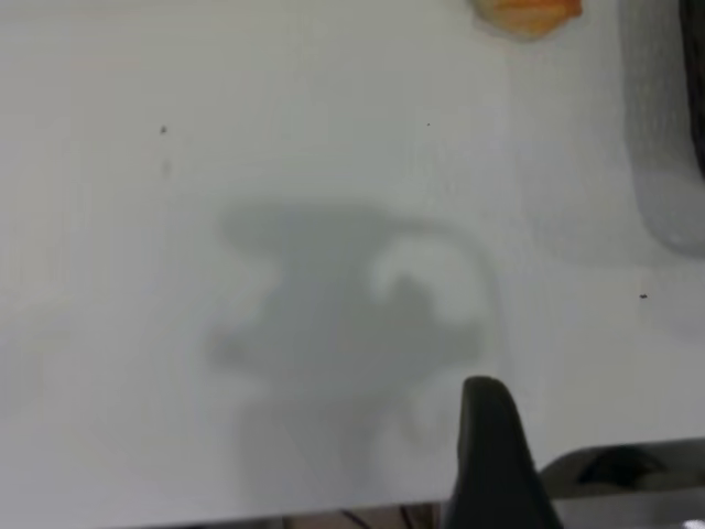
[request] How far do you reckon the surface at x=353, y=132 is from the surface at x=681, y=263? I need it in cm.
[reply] Roughly 21.0 cm in a straight line.
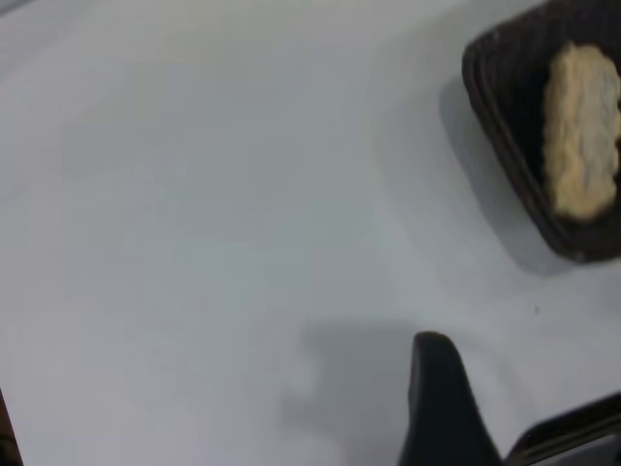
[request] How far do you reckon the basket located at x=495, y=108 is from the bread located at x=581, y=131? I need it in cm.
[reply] Roughly 7.6 cm in a straight line.
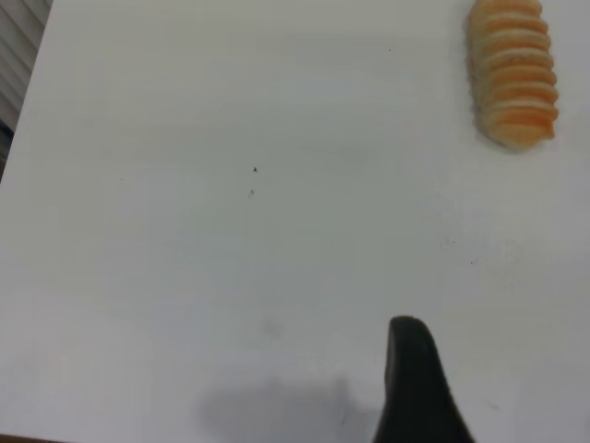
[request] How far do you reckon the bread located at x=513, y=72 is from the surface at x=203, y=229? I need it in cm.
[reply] Roughly 28.1 cm in a straight line.
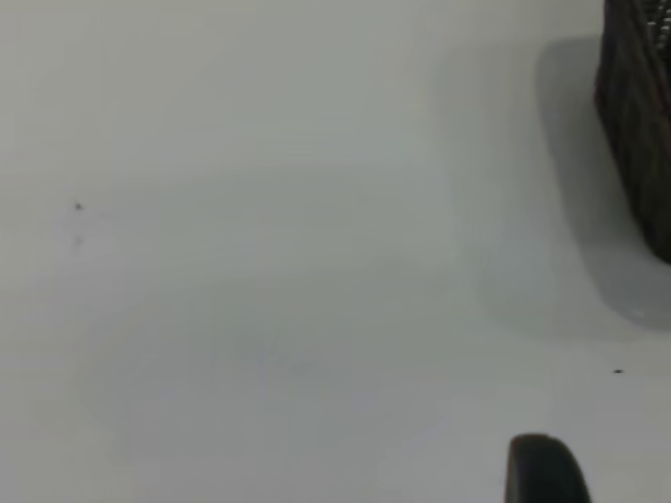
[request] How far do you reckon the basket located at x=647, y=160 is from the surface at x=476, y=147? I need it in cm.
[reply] Roughly 10.5 cm in a straight line.
